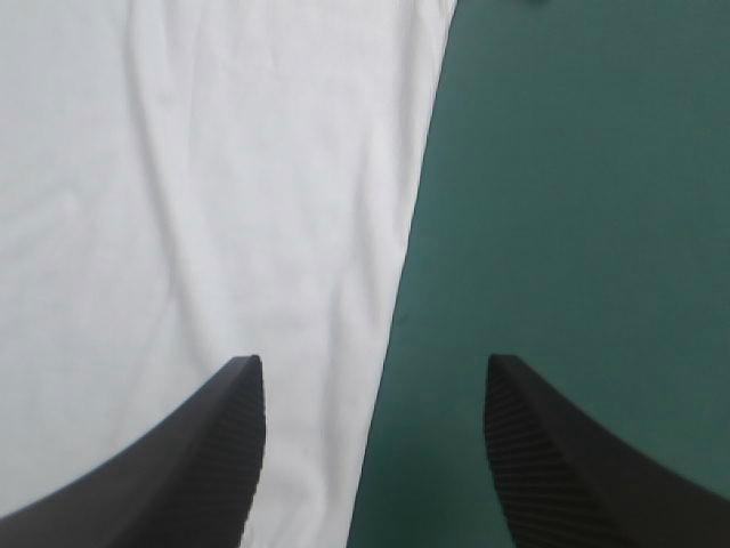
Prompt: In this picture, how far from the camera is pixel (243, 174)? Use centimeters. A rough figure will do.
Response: 32 centimeters

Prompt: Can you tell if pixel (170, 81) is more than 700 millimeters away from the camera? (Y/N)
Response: N

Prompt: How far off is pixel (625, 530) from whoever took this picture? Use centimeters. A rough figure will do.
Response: 6 centimeters

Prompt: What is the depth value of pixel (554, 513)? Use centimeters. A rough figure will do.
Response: 8 centimeters

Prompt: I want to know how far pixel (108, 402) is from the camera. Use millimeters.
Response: 286 millimeters

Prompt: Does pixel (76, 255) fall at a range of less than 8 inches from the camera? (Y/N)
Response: N

